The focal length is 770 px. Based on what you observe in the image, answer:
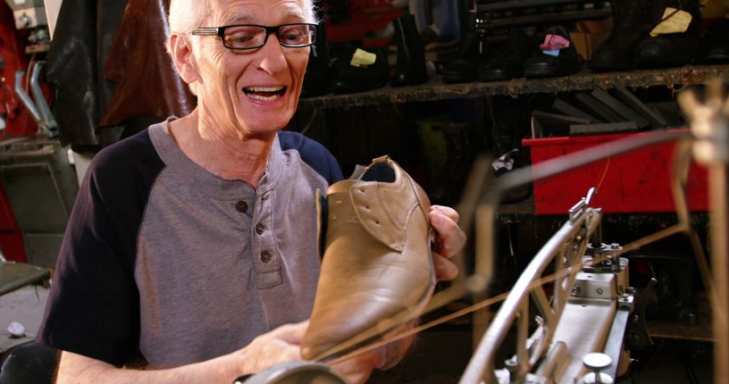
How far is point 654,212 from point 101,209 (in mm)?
1656

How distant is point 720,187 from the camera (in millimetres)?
379

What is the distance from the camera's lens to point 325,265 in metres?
0.89

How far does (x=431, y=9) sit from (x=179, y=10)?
2.65 meters

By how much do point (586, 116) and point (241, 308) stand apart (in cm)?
145

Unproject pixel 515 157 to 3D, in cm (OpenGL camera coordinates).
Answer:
(50, 11, -256)

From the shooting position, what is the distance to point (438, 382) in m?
2.59

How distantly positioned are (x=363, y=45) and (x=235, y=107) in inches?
64.5

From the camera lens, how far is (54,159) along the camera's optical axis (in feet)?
12.2

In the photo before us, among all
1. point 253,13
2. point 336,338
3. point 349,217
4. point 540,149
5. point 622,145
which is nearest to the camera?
point 622,145

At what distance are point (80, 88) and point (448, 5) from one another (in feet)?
5.87

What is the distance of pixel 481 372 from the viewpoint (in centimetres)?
57

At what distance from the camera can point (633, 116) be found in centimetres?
228

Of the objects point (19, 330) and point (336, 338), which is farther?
point (19, 330)

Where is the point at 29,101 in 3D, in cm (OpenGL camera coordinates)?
(-185, 50, -416)

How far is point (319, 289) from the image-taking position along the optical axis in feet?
2.78

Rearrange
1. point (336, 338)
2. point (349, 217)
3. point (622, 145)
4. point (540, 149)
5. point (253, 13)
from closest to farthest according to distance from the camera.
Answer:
point (622, 145) < point (336, 338) < point (349, 217) < point (253, 13) < point (540, 149)

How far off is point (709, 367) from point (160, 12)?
2.22 meters

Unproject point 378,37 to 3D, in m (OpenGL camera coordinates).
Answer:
(0.07, 0.74, -3.67)

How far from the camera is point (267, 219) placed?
127 centimetres

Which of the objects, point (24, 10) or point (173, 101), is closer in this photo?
point (173, 101)

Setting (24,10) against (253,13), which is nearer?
(253,13)

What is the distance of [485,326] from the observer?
2.00m
